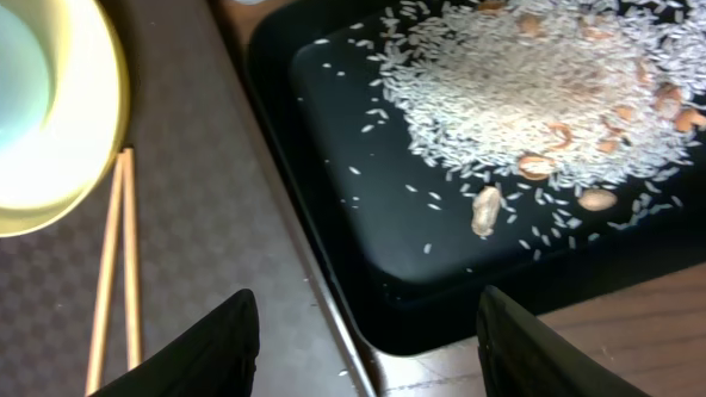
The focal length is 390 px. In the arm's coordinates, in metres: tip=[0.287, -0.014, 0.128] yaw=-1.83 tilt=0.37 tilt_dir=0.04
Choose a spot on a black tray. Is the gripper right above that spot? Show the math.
Black tray: at (407, 290)
Spot straight below the gripper: (387, 222)
Error right in the image ≈ 0.012 m
Error up in the image ≈ -0.041 m
Image right, in the arm's axes = (cos(yaw), sin(yaw)) = (cos(-1.83), sin(-1.83)) = (-0.256, -0.967)
Image up, in the arm's axes = (-sin(yaw), cos(yaw)) = (0.967, -0.256)
Move = error right * image right + error up * image up = 0.012 * (-0.256, -0.967) + (-0.041) * (0.967, -0.256) = (-0.043, -0.001) m
Goal = tip + move = (0.287, -0.014) + (-0.043, -0.001) = (0.244, -0.015) m
Length of the move = sqrt((-0.043)^2 + (-0.001)^2) = 0.043 m
Lined up (within 0.02 m)? 0.043 >= 0.02, so no
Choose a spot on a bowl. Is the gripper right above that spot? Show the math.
Bowl: at (44, 172)
Spot straight below the gripper: (387, 222)
Error right in the image ≈ -0.226 m
Error up in the image ≈ 0.029 m
Image right, in the arm's axes = (cos(yaw), sin(yaw)) = (cos(-1.83), sin(-1.83)) = (-0.256, -0.967)
Image up, in the arm's axes = (-sin(yaw), cos(yaw)) = (0.967, -0.256)
Move = error right * image right + error up * image up = -0.226 * (-0.256, -0.967) + 0.029 * (0.967, -0.256) = (0.086, 0.211) m
Goal = tip + move = (0.287, -0.014) + (0.086, 0.211) = (0.373, 0.197) m
Length of the move = sqrt(0.086^2 + 0.211^2) = 0.228 m
Lined up (within 0.02 m)? 0.228 >= 0.02, so no
